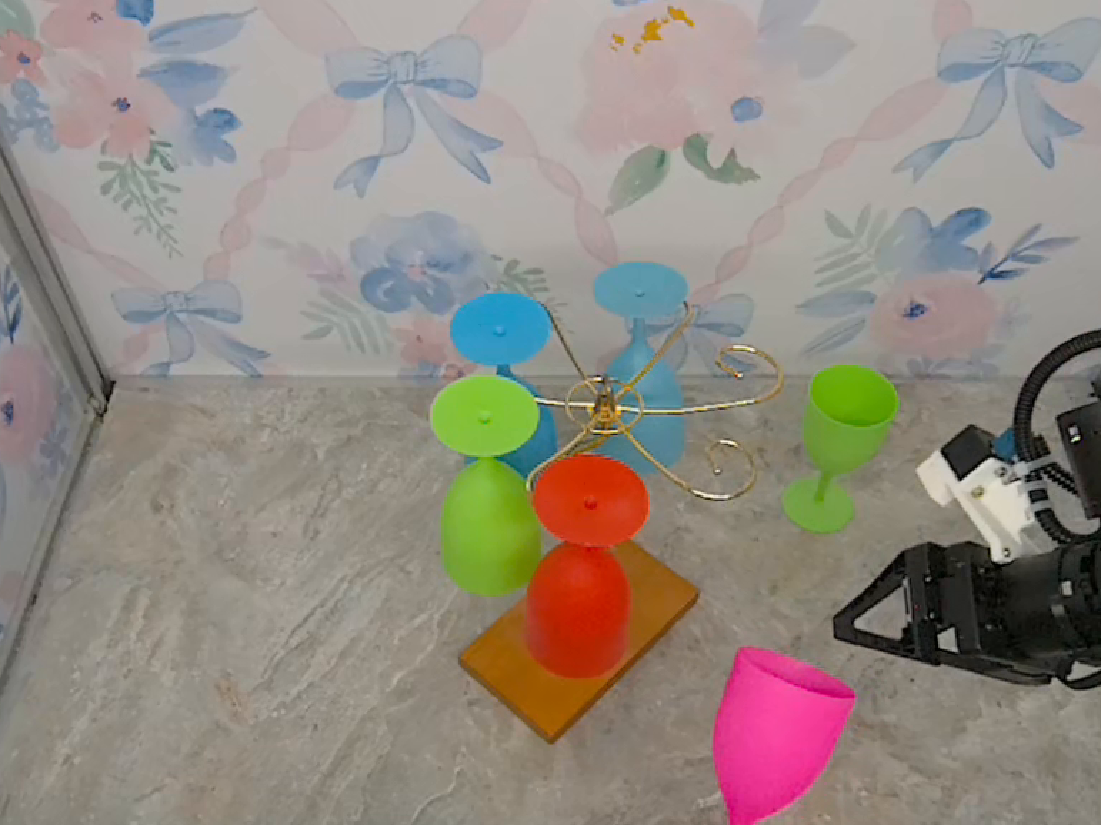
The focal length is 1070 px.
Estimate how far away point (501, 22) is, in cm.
94.8
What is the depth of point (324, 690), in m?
0.990
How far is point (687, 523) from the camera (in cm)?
111.9
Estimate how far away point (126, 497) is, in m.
1.135
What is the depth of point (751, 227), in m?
1.117
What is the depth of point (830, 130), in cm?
102.6
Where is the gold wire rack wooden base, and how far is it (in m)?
(621, 400), 0.783 m
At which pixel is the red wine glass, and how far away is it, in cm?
(583, 505), 69.3 cm
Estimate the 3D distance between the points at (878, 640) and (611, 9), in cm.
61.5
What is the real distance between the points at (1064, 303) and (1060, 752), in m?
0.514
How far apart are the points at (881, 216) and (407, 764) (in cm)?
72.2
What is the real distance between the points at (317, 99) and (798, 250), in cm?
51.4
